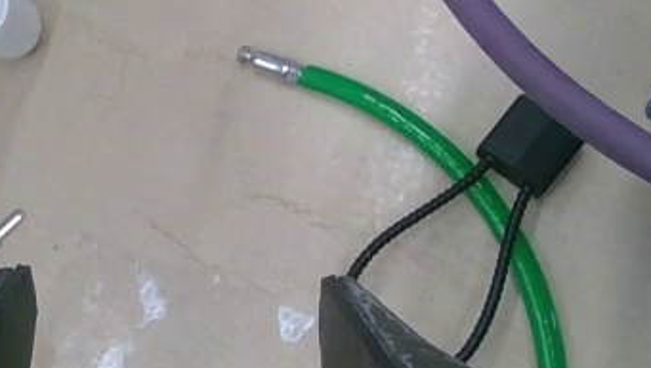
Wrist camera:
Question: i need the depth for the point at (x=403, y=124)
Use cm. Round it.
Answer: 38

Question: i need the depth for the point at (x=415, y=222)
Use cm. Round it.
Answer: 36

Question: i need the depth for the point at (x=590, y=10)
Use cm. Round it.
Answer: 38

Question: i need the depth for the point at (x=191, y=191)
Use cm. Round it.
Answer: 40

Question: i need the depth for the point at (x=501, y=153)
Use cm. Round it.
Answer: 36

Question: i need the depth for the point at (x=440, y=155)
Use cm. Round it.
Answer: 37

